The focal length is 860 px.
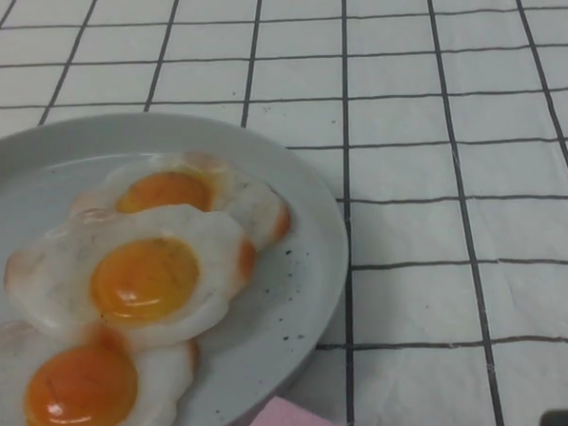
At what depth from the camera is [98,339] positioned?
0.956 feet

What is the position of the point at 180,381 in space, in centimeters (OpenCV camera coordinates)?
(-3.4, 5.5, 28.0)

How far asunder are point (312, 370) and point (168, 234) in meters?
0.08

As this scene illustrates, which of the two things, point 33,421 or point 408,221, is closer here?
point 33,421

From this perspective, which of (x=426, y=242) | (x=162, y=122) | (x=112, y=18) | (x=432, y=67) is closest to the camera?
(x=426, y=242)

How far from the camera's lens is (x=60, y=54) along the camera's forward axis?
46.8 centimetres

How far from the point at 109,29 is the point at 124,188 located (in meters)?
0.15

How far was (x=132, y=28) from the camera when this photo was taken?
0.48 meters

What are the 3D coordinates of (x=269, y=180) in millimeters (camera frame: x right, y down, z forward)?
(-6, -14, 359)

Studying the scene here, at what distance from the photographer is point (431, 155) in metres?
0.38

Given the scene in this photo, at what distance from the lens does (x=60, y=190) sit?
14.64 inches

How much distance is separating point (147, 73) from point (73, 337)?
7.42 inches

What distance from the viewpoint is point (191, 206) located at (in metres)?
0.33

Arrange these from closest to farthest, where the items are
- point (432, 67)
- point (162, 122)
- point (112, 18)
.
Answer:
point (162, 122)
point (432, 67)
point (112, 18)

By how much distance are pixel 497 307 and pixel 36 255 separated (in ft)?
0.55

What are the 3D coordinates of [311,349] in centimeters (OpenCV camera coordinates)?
(0.9, 4.5, 28.0)

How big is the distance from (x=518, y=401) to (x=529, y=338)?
28 millimetres

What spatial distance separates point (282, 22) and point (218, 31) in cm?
3.5

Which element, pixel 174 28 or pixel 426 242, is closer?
pixel 426 242

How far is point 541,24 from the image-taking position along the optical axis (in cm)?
45.3

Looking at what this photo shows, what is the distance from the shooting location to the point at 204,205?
0.34 metres

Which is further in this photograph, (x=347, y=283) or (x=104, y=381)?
(x=347, y=283)

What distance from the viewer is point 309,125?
401mm
